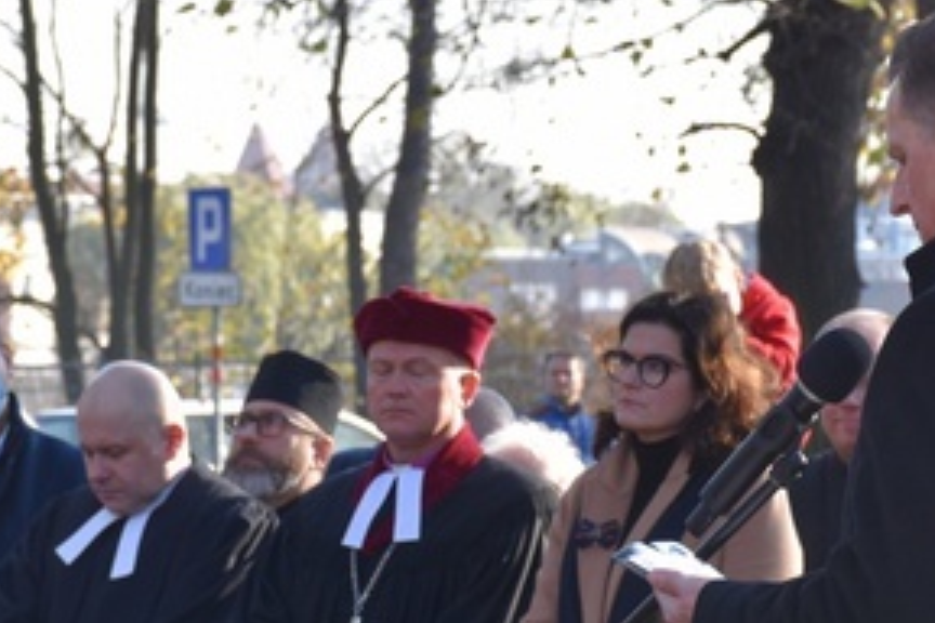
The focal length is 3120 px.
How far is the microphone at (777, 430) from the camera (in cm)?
436.3
